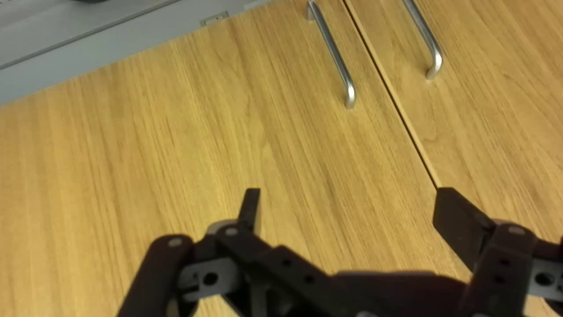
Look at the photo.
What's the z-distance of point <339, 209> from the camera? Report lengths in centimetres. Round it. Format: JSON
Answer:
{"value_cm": 27}
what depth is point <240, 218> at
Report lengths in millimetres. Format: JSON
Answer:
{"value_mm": 127}
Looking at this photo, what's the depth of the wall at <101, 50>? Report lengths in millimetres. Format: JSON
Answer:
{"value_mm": 765}
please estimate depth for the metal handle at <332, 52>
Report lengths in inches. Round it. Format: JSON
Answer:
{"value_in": 11}
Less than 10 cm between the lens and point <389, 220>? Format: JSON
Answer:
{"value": false}
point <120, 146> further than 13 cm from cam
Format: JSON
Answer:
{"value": true}
